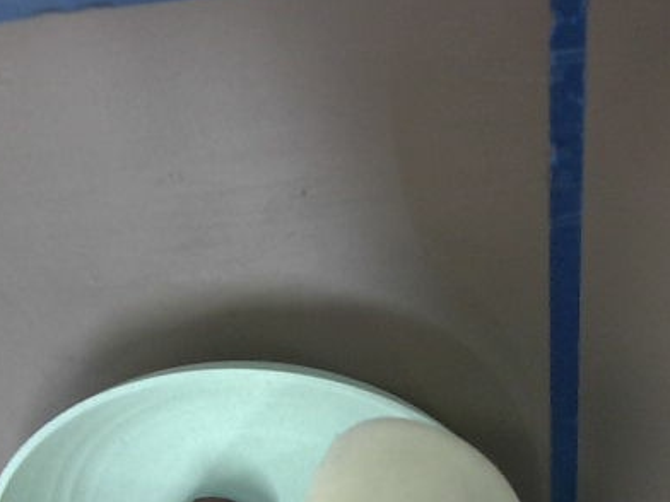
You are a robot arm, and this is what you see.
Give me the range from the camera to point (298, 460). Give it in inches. ~11.2 inches
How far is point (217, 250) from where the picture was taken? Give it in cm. ~24.9 centimetres
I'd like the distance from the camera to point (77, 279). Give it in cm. ~25.7 centimetres
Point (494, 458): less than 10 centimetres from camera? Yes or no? no
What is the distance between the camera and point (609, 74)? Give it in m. ~0.218 metres
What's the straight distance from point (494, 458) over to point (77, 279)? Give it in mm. ~158 millimetres
